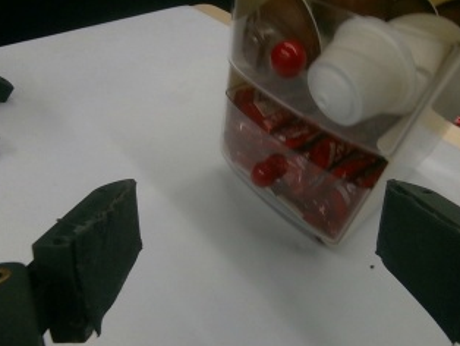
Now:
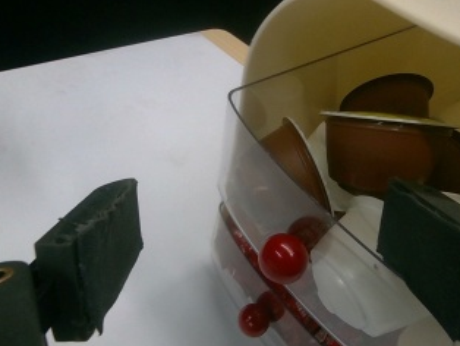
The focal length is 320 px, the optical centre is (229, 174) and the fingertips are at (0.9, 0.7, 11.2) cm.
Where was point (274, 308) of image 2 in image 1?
[279, 168]
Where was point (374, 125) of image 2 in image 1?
out of view
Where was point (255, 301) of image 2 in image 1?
[264, 160]
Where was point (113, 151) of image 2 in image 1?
[124, 97]
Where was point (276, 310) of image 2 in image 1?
[281, 169]
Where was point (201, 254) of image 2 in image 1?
[212, 162]
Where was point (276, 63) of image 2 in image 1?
out of view
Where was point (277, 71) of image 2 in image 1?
out of view
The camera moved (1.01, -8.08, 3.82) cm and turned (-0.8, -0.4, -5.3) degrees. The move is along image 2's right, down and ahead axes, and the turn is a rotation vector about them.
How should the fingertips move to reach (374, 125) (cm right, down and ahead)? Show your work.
Same point in image 1: out of view, so can't triangulate
Estimated depth ≈ 15.0 cm
Right of the camera = (x - centre x) * depth / focal length = (374 - 229) * 15.0 / 320 = 6.8 cm
Down from the camera = (y - centre y) * depth / focal length = (125 - 174) * 15.0 / 320 = -2.3 cm
Offset = (right, down, depth) - fingertips = (6.8, -2.3, 15.0) - (0.9, 0.7, 11.2) = (5.9, -3.0, 3.8) cm
If I closed now, would that point be between the fingertips? no
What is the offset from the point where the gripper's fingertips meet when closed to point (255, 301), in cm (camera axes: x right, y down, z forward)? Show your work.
Same point in image 1: (264, 160)
Lens distortion: small
Corrected for the turn = (264, 160) rotated by (0.8, 0.4, 5.3) degrees = (268, 159)
Disparity in y = 159 - 301 = -142 px
Pixels from centre = 159 - 174 = -15 px
Depth = (focal length * move down - pixels from centre * move ahead) / disparity = (320 * (-8.08) - (-15) * 3.82) / (-142) = (-2585.6 - (-57.3)) / (-142) = -2528.3 / (-142) = 17.8 cm
Right of the camera = (x - centre x) * depth / focal length = (255 - 229) * 17.8 / 320 = 1.4 cm
Down from the camera = (y - centre y) * depth / focal length = (301 - 174) * 17.8 / 320 = 7.1 cm
Offset = (right, down, depth) - fingertips = (1.4, 7.1, 17.8) - (0.9, 0.7, 11.2) = (0.5, 6.4, 6.6) cm
If I closed now, would that point be between the fingertips? no
